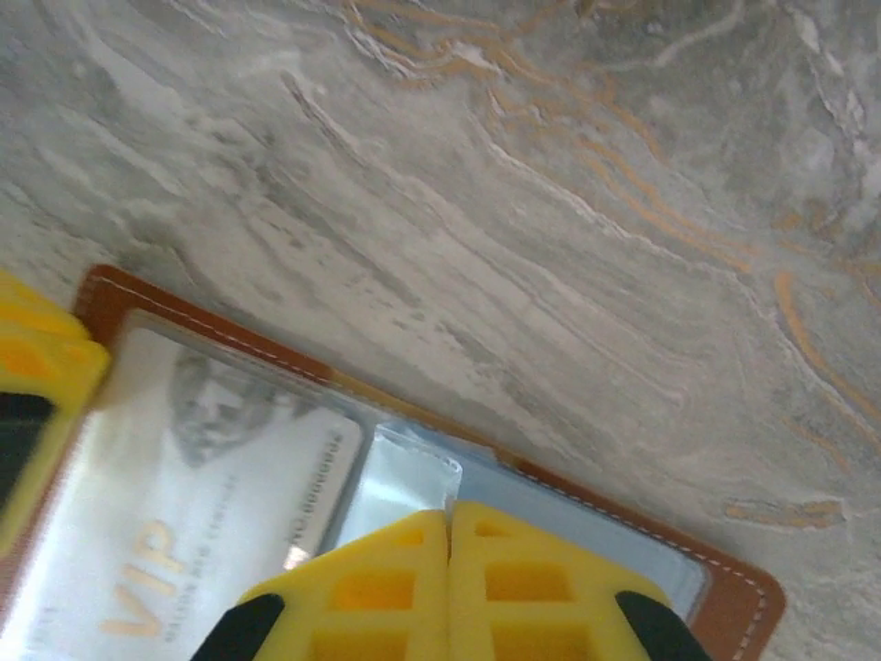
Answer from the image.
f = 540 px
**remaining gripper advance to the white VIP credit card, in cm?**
2.0

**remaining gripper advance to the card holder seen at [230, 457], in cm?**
2.3

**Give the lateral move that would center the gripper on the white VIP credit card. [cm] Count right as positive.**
-5.2

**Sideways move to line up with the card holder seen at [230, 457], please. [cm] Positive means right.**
-4.6

